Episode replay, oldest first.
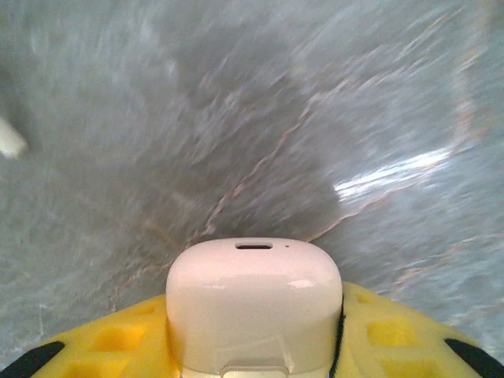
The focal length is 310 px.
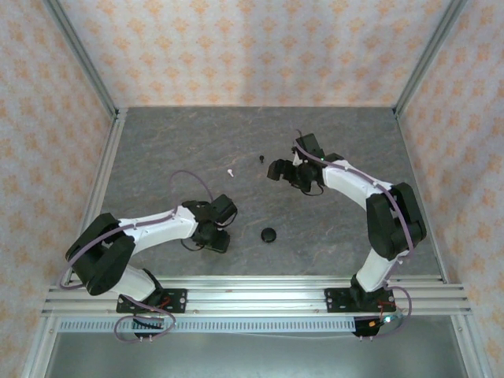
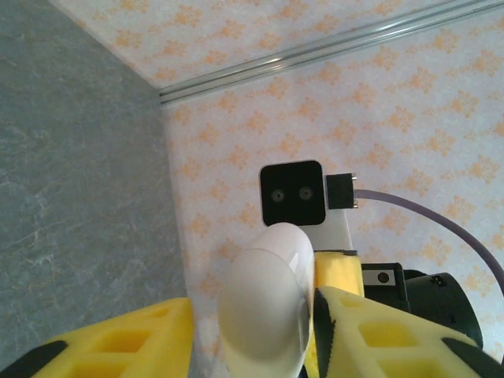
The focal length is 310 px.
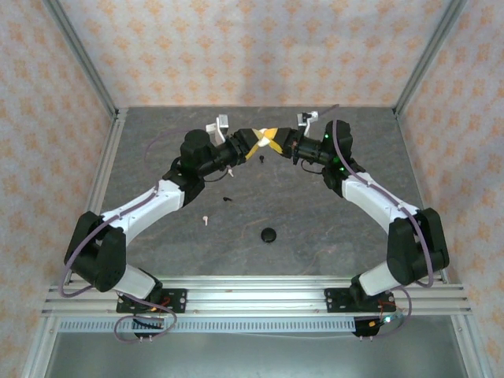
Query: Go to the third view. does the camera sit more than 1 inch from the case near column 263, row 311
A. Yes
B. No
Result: A. Yes
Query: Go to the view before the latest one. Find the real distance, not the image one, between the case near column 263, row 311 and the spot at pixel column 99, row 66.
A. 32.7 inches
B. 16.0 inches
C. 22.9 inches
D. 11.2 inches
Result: C. 22.9 inches
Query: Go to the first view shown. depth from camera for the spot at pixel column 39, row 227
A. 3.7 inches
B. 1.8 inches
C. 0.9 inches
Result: A. 3.7 inches
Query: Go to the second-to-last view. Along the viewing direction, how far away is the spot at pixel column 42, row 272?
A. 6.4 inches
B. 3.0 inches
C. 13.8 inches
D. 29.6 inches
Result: C. 13.8 inches
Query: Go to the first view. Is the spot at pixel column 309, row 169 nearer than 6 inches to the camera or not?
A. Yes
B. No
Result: A. Yes
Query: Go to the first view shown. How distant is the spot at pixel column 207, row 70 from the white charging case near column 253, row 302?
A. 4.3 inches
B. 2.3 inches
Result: B. 2.3 inches
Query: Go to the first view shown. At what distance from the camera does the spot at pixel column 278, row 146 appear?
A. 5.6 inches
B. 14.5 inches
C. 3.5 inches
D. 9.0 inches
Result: C. 3.5 inches
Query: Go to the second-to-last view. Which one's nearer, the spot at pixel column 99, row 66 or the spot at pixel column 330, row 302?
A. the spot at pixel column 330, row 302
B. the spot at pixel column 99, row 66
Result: A. the spot at pixel column 330, row 302
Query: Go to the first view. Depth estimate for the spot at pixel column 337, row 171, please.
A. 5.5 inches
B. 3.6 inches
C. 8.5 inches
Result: B. 3.6 inches
